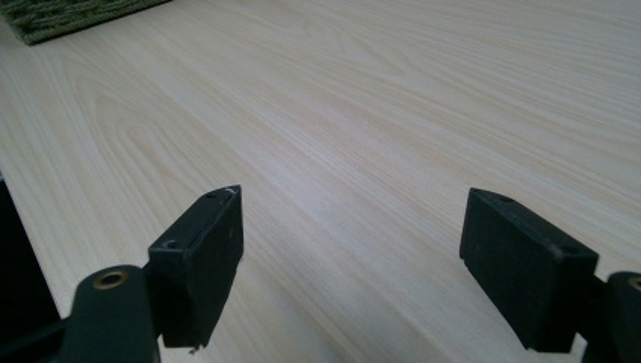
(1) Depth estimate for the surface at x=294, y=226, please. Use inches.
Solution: I'd estimate 6.3 in.
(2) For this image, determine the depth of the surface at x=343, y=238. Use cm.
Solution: It's about 15.3 cm away.
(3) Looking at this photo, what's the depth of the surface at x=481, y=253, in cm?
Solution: The camera is 9.1 cm from the surface at x=481, y=253.
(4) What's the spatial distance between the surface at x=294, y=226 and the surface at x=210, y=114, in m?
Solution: Around 0.109 m, point to point.
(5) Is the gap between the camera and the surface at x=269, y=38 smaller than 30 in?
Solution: Yes.
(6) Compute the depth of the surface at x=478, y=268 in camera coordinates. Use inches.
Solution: Approximately 3.6 in.
